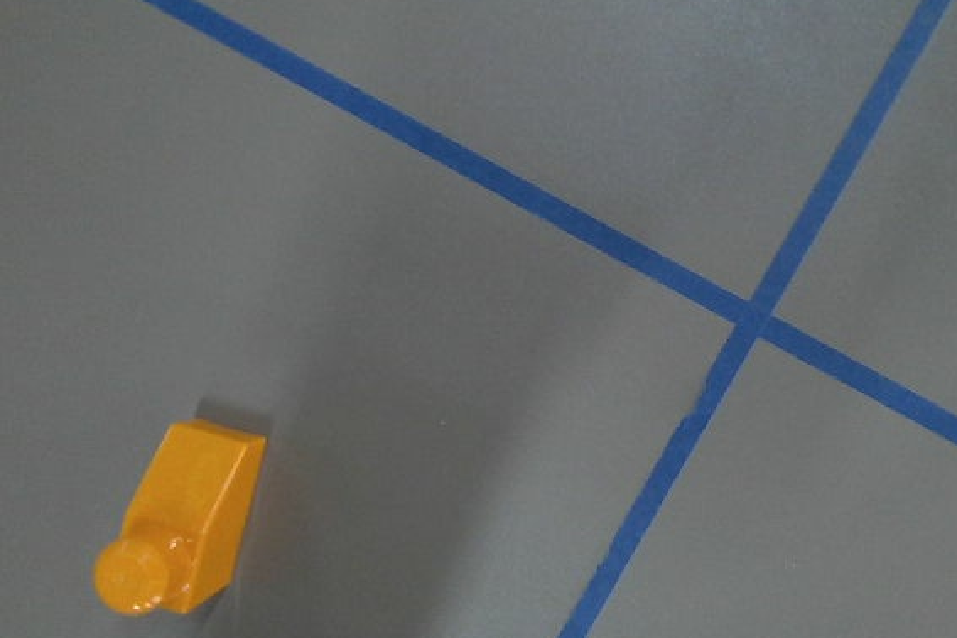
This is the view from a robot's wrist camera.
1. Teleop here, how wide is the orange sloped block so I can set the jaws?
46 millimetres.
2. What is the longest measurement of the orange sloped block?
74 millimetres.
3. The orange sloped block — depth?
287 millimetres.
